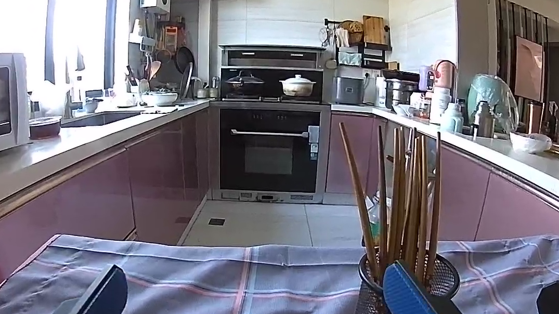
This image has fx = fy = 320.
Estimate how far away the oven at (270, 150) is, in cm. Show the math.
Real size ≈ 84.8 cm
Endpoints: (218, 149), (327, 153)
Size in the image = √((327 - 218)² + (153 - 149)²) = 109 px
Depth = focal length × real size / size in the image = 320 × 84.8 / 109 = 249.0 cm
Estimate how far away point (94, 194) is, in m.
0.831
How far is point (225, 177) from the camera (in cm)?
257.8
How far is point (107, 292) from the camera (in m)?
0.093
